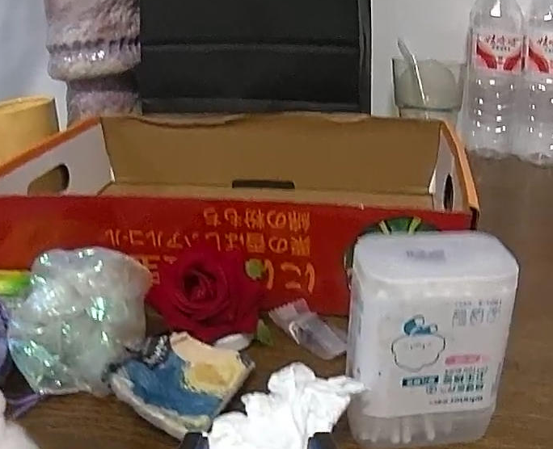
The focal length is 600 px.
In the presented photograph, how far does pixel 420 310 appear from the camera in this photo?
22.2cm

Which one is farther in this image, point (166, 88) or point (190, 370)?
point (166, 88)

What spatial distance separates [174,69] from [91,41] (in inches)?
4.45

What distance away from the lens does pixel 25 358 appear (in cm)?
26.8

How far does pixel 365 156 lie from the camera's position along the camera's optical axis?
531mm

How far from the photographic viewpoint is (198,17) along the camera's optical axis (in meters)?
0.64

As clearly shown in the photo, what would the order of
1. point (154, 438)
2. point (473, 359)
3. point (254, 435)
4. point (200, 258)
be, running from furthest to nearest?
point (200, 258) > point (154, 438) > point (473, 359) > point (254, 435)

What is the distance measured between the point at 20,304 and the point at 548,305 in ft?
1.01

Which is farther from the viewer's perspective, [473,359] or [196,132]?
[196,132]

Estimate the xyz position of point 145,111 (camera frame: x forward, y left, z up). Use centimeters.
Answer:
(69.2, 15.3, 13.5)

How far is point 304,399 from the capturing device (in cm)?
21.8

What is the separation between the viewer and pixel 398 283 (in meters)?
0.22

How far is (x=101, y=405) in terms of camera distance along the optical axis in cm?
27.1

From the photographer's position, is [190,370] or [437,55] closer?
[190,370]

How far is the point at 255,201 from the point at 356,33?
345mm

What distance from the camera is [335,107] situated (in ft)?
2.08

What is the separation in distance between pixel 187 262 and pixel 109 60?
18.54 inches

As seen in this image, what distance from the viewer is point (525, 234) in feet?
1.51

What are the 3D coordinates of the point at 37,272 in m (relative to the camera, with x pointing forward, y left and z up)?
(0.285, 0.120, -0.022)

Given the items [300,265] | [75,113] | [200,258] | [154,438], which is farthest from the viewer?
[75,113]

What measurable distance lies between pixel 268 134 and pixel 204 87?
16.4 cm

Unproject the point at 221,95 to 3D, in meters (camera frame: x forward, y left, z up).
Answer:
(0.664, 0.060, 0.145)

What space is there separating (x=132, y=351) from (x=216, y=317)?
4.6 centimetres
